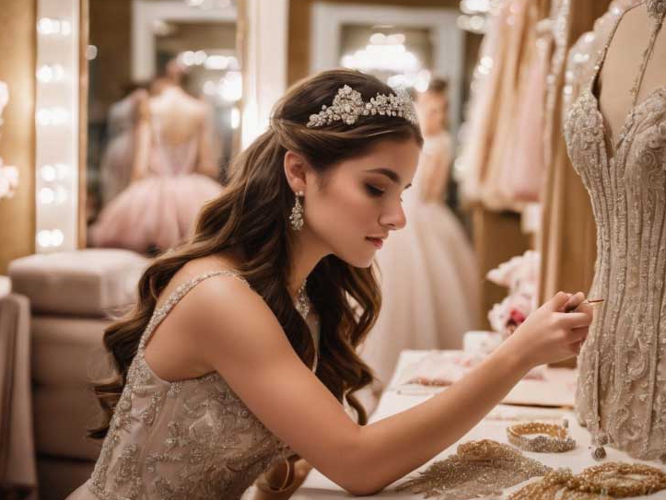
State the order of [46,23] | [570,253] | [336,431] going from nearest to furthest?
[336,431]
[570,253]
[46,23]

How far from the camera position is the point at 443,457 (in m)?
1.35

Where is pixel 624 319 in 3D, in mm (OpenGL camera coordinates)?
(507, -122, -1304)

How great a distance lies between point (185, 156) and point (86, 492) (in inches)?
106

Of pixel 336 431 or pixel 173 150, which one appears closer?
pixel 336 431

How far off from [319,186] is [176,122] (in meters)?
2.72

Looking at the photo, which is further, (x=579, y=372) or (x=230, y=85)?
(x=230, y=85)

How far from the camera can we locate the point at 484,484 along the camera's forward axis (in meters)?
1.19

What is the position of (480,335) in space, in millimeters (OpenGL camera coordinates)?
(494, -287, -2502)

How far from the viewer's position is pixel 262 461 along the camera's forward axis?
1394 mm

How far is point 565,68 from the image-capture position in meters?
2.16

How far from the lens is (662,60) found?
1291mm

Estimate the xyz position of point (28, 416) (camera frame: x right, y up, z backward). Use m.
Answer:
(-0.95, -0.52, -2.31)

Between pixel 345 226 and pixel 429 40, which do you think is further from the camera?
pixel 429 40

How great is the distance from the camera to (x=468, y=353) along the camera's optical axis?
6.94 ft

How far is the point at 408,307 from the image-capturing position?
4001mm

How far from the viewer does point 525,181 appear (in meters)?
3.11

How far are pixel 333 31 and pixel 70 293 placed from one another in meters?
2.82

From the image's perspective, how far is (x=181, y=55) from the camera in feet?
12.8

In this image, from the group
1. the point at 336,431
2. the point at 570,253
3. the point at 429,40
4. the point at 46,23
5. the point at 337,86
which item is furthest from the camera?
the point at 429,40

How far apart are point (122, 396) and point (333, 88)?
0.70m

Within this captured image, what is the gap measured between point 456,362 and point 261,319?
3.27 feet

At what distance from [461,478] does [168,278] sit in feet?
2.11
